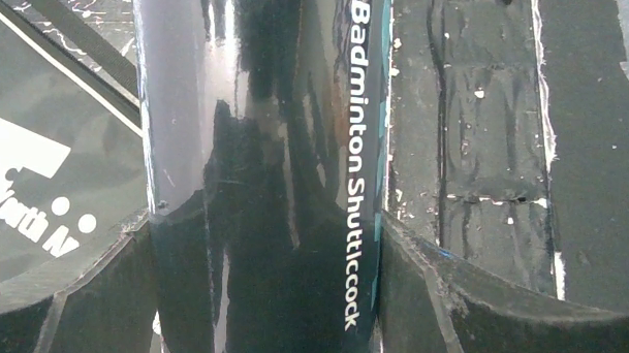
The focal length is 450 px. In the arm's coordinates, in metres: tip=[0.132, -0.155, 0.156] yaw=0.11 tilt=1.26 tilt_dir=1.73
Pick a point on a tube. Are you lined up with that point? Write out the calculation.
Tube: at (257, 118)
Going straight down, the gripper lands at: (267, 216)
Gap right in the image ~ 0.008 m (as if seen from straight overhead; perspective puts the point's pixel left of the landing spot)
Gap up in the image ~ 0.004 m
Image right, in the arm's axes = (cos(yaw), sin(yaw)) = (cos(0.11), sin(0.11)) = (0.994, 0.110)
Image up, in the arm's axes = (-sin(yaw), cos(yaw)) = (-0.110, 0.994)
Move = gap right * image right + gap up * image up = 0.008 * (0.994, 0.110) + 0.004 * (-0.110, 0.994) = (0.008, 0.005) m
Goal = tip + move = (0.132, -0.155) + (0.008, 0.005) = (0.140, -0.150) m
Distance to move = sqrt(0.008**2 + 0.005**2) = 0.009 m
Lined up (within 0.02 m)? 0.009 < 0.02, so yes
